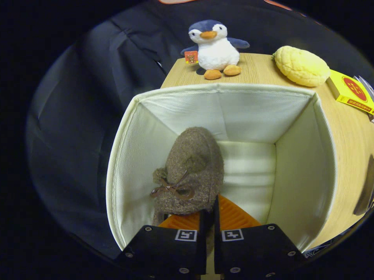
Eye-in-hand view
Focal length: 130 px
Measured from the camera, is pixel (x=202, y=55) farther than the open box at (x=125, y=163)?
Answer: Yes.
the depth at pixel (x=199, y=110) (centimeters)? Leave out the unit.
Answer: 15.5
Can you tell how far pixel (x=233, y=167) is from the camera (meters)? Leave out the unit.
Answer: 0.228
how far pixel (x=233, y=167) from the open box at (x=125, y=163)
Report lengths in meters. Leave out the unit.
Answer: 0.188
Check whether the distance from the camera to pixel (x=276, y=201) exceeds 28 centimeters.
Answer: No.
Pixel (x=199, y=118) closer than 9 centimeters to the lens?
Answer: No.
